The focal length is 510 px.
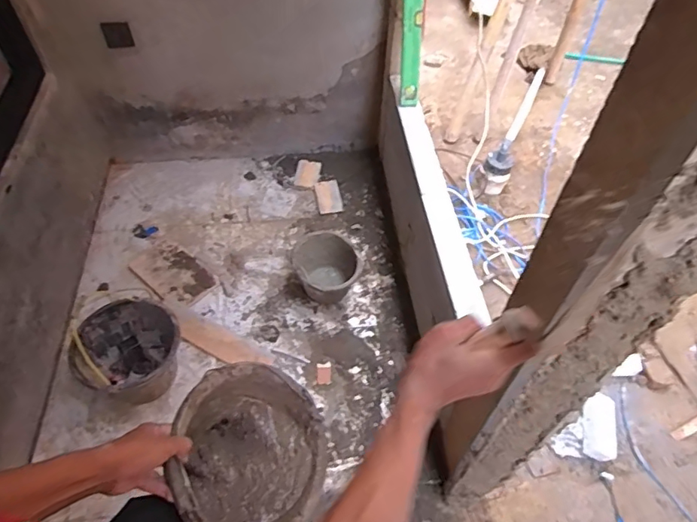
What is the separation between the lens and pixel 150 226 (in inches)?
72.99

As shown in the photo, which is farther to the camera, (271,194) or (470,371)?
(271,194)

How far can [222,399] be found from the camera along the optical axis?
800mm

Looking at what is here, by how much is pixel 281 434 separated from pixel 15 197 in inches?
41.56

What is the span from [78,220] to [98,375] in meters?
0.635

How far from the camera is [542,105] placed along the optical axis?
252.1 cm

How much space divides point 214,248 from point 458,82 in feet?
5.308

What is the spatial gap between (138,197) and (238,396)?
1.342 meters

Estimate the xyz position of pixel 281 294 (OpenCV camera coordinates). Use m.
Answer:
(-0.224, 0.112, 1.701)

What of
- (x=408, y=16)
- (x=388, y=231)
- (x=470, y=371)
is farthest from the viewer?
(x=388, y=231)

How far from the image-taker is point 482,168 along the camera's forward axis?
2.164m

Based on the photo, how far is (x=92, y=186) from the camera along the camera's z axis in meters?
1.847

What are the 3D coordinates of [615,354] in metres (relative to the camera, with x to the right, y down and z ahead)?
(0.387, 0.136, 0.740)

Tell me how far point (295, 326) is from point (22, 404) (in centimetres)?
75.4

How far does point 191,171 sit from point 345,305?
34.73 inches

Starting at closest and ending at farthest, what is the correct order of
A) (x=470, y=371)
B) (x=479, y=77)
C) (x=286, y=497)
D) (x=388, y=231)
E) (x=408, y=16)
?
1. (x=470, y=371)
2. (x=286, y=497)
3. (x=408, y=16)
4. (x=388, y=231)
5. (x=479, y=77)

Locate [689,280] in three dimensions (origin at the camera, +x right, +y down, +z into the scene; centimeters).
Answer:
(39.8, 2.3, 59.6)

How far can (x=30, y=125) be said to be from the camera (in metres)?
1.440

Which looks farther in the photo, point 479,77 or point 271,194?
point 479,77

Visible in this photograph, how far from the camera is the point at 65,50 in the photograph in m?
1.594

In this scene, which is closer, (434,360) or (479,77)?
(434,360)

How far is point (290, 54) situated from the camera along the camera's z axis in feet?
5.862

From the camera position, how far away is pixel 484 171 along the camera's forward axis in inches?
83.94
